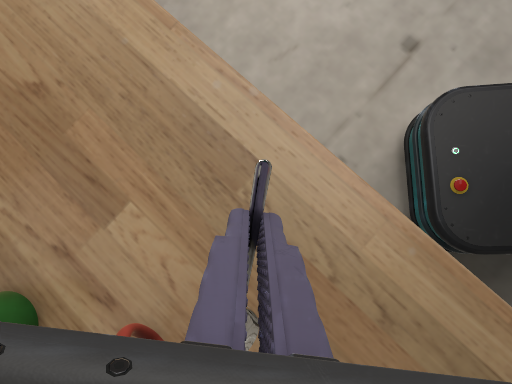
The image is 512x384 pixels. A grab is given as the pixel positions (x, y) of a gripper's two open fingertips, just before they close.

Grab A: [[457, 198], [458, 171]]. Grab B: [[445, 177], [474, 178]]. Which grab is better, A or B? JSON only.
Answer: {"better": "A", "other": "slips"}

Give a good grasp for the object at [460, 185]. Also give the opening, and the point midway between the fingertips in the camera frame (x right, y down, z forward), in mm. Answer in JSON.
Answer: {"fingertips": [[456, 175], [463, 195]], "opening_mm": 58, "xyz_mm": [566, -18, 947]}

